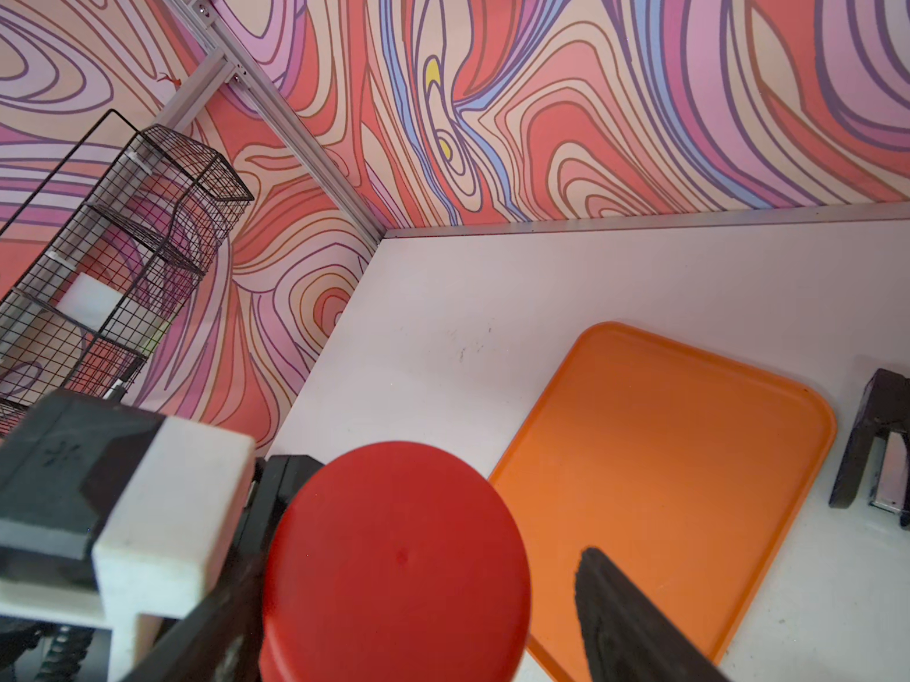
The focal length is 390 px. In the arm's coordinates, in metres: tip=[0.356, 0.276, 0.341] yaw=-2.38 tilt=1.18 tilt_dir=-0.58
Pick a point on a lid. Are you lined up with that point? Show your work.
Lid: at (395, 573)
Going straight down, the gripper lands at: (429, 571)
Gap right in the picture ≈ -0.001 m
Gap up in the picture ≈ -0.003 m
Picture right, in the arm's axes = (cos(yaw), sin(yaw)) = (cos(-2.38), sin(-2.38)) = (-0.724, -0.690)
Picture up, in the arm's axes = (-sin(yaw), cos(yaw)) = (0.690, -0.724)
Move = gap right · picture right + gap up · picture up = -0.001 · (-0.724, -0.690) + (-0.003) · (0.690, -0.724) = (-0.001, 0.003) m
Goal = tip + move = (0.356, 0.276) + (-0.001, 0.003) = (0.355, 0.279) m
Distance to move = √((-0.001)² + 0.003²) = 0.003 m
Lined up (within 0.02 m)? 0.003 < 0.02, so yes
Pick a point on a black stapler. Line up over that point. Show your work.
Black stapler: at (891, 450)
Going straight down, the gripper lands at: (429, 571)
Gap right in the picture ≈ 0.210 m
Gap up in the picture ≈ 0.102 m
Picture right, in the arm's axes = (cos(yaw), sin(yaw)) = (cos(-2.38), sin(-2.38)) = (-0.724, -0.690)
Picture up, in the arm's axes = (-sin(yaw), cos(yaw)) = (0.690, -0.724)
Move = gap right · picture right + gap up · picture up = 0.210 · (-0.724, -0.690) + 0.102 · (0.690, -0.724) = (-0.082, -0.219) m
Goal = tip + move = (0.356, 0.276) + (-0.082, -0.219) = (0.274, 0.057) m
Distance to move = √((-0.082)² + (-0.219)²) = 0.234 m
Lined up already (within 0.02 m)? 0.234 ≥ 0.02, so no
